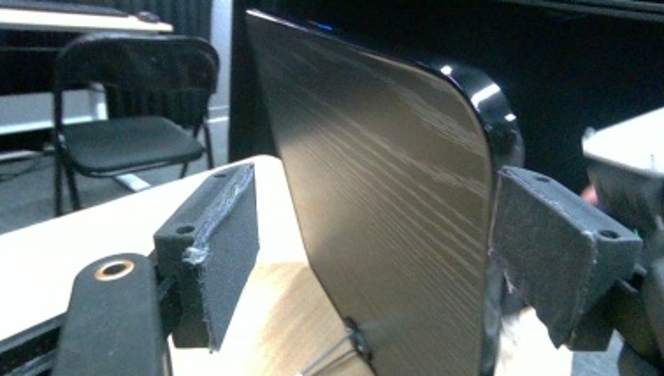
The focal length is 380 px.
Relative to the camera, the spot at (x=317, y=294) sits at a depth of 440 mm.
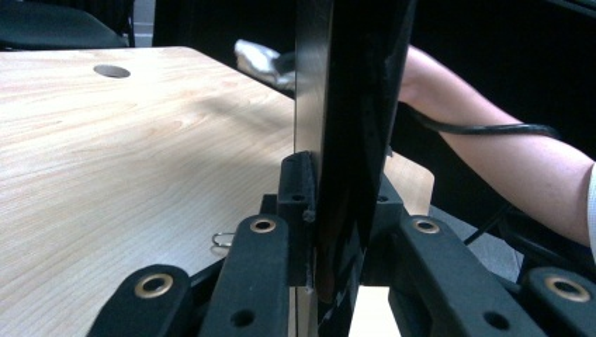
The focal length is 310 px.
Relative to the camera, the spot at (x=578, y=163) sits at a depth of 333 mm.
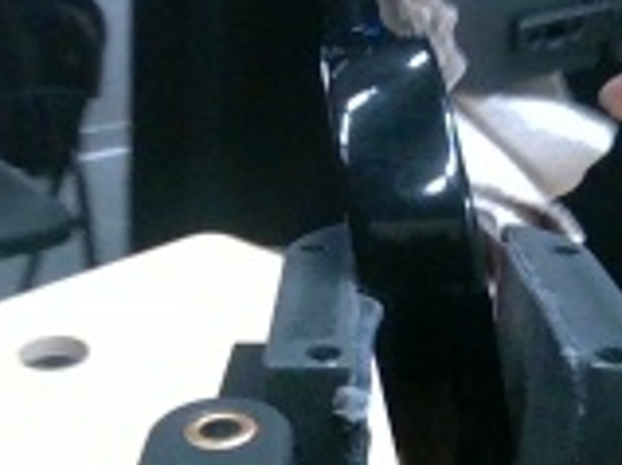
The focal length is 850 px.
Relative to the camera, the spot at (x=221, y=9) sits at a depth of 1481 mm.
